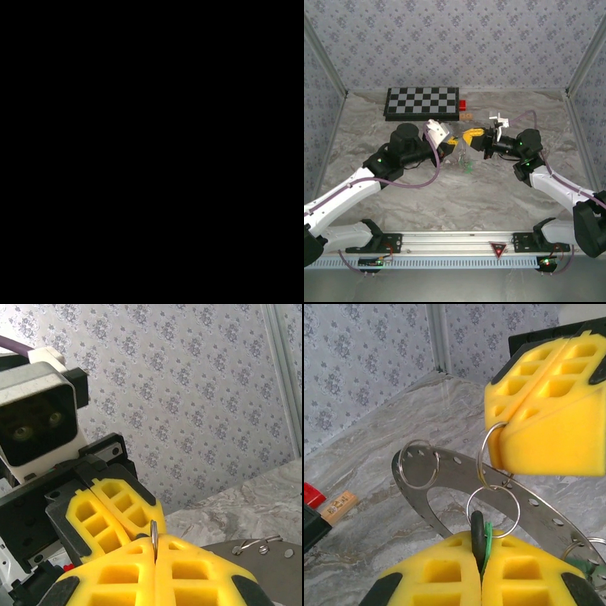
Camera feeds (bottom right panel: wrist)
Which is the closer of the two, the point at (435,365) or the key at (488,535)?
The key at (488,535) is in front.
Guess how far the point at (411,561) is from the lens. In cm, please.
Close to 7.1 centimeters.
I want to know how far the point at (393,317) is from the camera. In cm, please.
66.2 centimeters, roughly.
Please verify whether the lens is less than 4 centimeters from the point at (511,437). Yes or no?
no
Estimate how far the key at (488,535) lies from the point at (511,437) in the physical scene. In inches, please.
They're about 1.3 inches apart.
